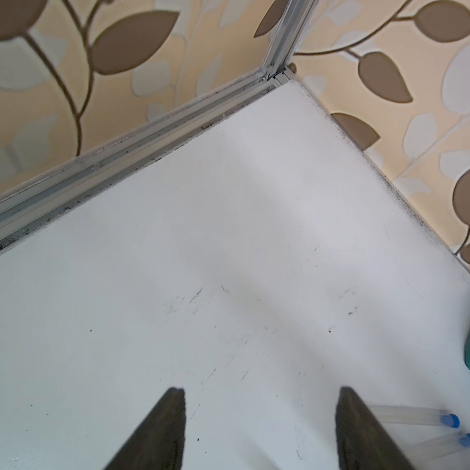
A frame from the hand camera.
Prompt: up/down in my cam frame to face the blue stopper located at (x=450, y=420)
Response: down

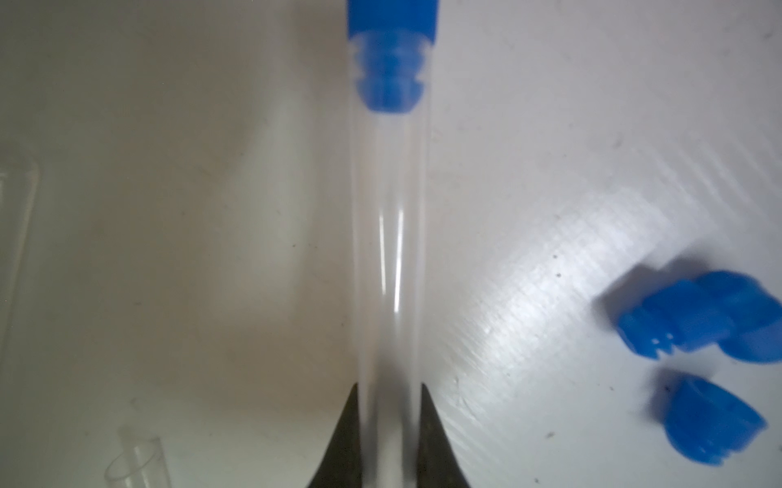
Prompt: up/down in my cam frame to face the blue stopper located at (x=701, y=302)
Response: up

